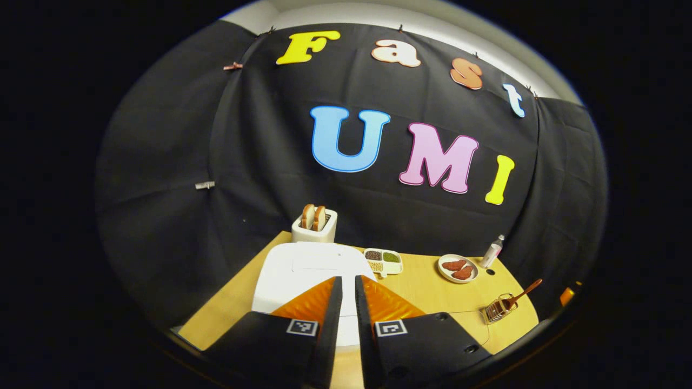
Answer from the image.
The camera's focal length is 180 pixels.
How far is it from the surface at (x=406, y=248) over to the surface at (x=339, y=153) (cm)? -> 58.9 cm.
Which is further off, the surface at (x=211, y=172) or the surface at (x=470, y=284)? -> The surface at (x=211, y=172).
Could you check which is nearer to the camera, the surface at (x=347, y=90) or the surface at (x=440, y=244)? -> The surface at (x=347, y=90).
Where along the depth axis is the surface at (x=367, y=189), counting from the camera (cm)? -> 71.4 cm.
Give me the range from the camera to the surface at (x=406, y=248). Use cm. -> 78.0 cm.
